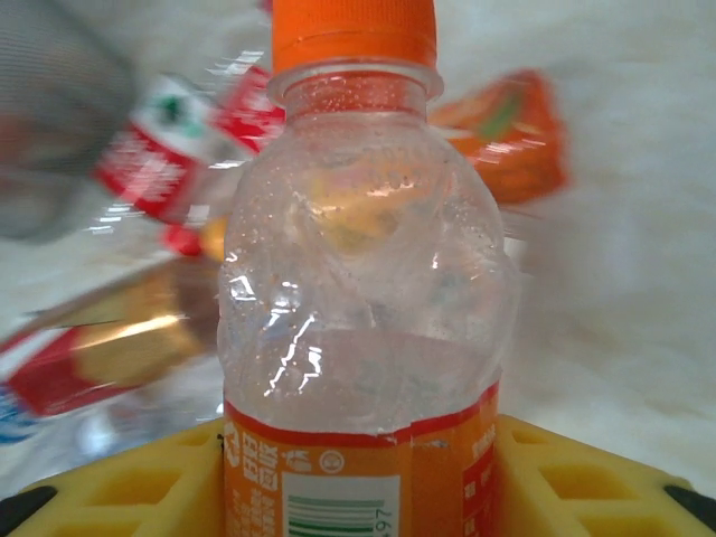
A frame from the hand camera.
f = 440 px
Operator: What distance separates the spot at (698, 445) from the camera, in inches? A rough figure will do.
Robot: roughly 7 inches
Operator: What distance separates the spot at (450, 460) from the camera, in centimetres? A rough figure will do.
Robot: roughly 6 centimetres
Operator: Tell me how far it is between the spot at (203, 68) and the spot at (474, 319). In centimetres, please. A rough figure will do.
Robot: roughly 40 centimetres
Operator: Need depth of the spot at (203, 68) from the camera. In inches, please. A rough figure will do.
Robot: roughly 15 inches
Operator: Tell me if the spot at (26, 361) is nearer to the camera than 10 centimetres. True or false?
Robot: false
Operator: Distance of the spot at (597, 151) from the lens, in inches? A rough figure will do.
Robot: roughly 9 inches
